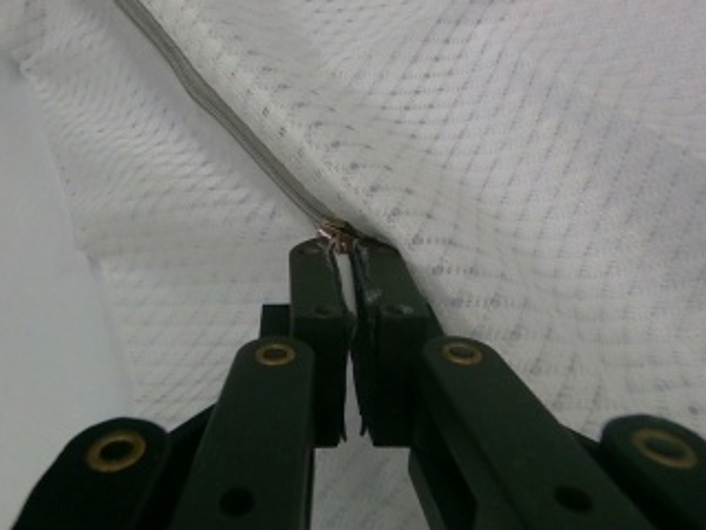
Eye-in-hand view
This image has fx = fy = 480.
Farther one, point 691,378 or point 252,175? point 252,175
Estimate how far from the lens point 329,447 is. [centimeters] 7.9
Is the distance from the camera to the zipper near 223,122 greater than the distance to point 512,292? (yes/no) Yes.
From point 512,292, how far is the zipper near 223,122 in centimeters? 9.6
